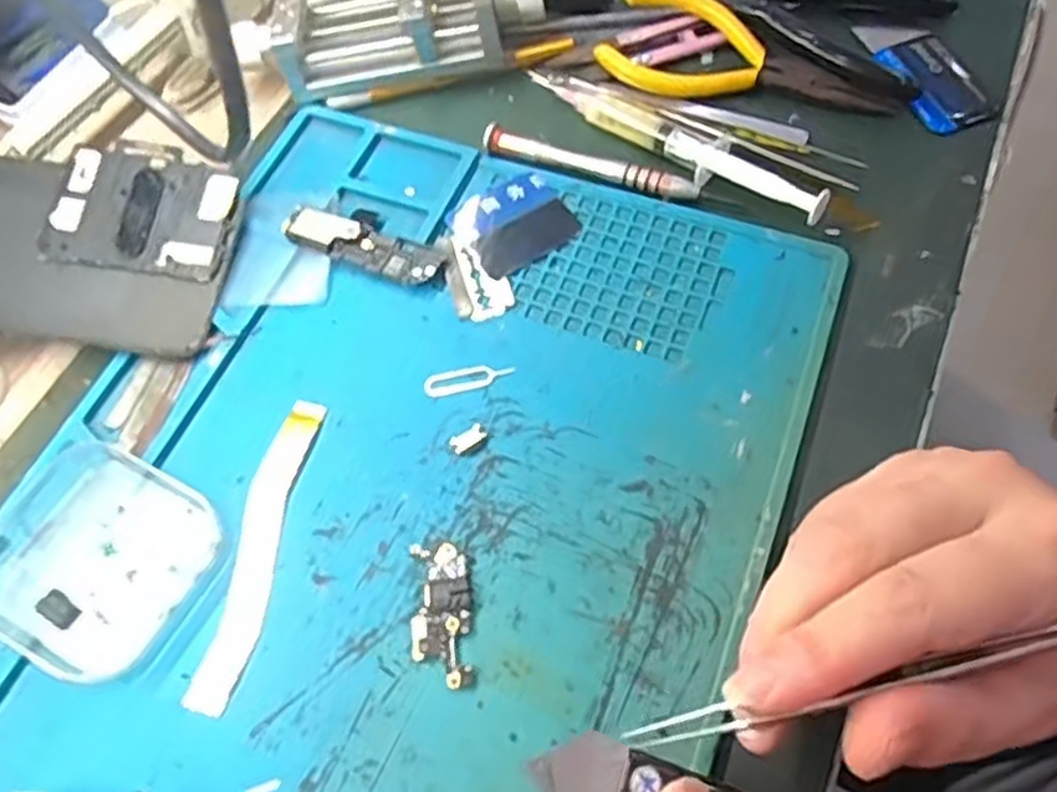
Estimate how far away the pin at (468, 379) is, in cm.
30.3
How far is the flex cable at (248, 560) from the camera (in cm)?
27.5
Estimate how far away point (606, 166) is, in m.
0.34
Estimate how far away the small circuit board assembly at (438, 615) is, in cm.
26.1
